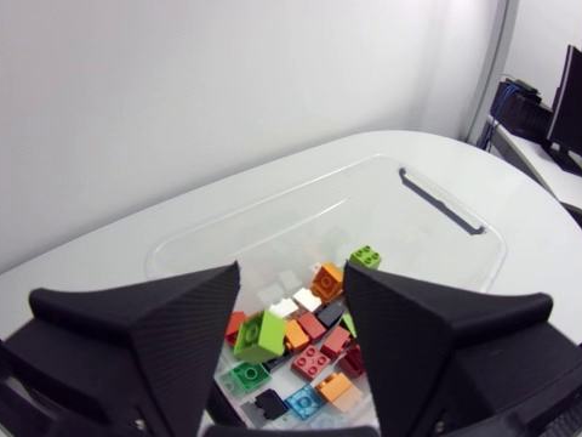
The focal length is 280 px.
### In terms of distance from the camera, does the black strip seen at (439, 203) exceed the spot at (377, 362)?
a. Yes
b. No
a.

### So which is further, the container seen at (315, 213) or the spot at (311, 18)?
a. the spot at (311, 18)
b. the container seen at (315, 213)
a.

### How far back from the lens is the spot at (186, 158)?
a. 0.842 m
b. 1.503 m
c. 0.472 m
c.

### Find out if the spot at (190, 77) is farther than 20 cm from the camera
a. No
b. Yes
b.

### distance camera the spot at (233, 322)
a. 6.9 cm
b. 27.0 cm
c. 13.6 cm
b.

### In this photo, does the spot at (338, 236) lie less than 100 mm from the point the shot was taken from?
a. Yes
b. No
b.

